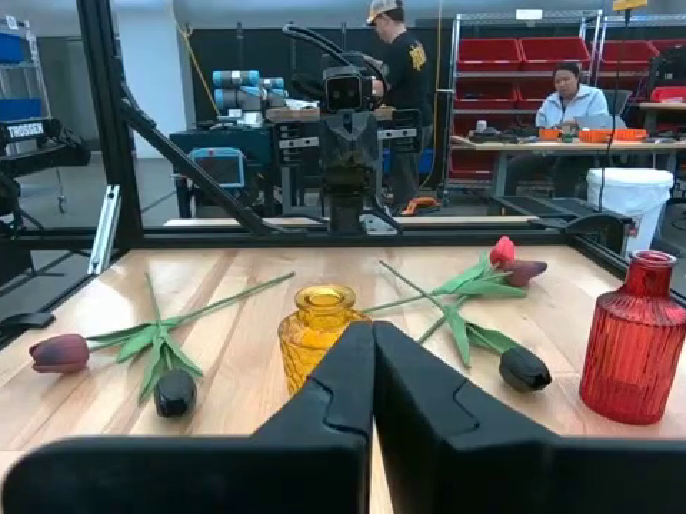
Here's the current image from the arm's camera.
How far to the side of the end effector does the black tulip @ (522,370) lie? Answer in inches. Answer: right 5.7 inches
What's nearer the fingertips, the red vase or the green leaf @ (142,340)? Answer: the red vase
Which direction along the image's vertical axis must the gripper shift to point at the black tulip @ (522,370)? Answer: down
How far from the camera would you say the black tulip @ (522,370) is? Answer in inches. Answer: approximately 14.8 inches
